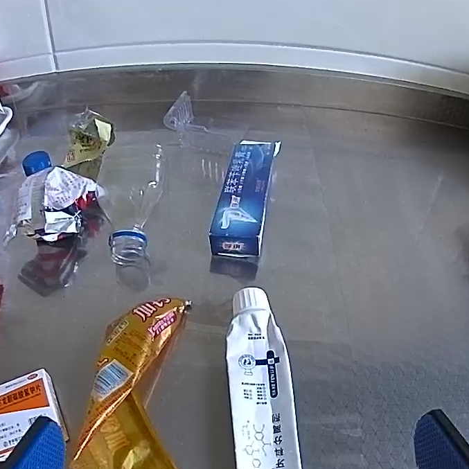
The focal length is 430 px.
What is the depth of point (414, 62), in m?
0.464
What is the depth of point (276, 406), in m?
0.261
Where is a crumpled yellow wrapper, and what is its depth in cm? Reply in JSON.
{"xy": [134, 409], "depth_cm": 25.5}
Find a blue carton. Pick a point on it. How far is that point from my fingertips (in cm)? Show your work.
Where the fingertips would meet: at (246, 413), depth ≈ 12.9 cm
Blue carton: at (244, 198), depth ≈ 35.1 cm
Forward = object depth - fingertip depth = 35.1 - 12.9 = 22.2 cm
Right of the fingertips ≈ 0.1 cm
Down from the fingertips ≈ -11.8 cm
Total distance = sqrt(forward^2 + right^2 + down^2) = sqrt(22.2^2 + 0.1^2 + (-11.8)^2) = 25.1 cm
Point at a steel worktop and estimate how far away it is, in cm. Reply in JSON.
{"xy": [383, 271], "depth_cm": 34.7}
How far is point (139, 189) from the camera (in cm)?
32.2
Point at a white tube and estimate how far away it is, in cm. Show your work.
Pixel: (265, 416)
Edge pixels: (231, 417), (295, 410)
Span in pixels = sqrt((295 - 231)^2 + (417 - 410)^2) = 64 px
Real span ≈ 4.0 cm
Distance = focal length * real span / span in pixels = 430 * 4.0 / 64 = 26.9 cm
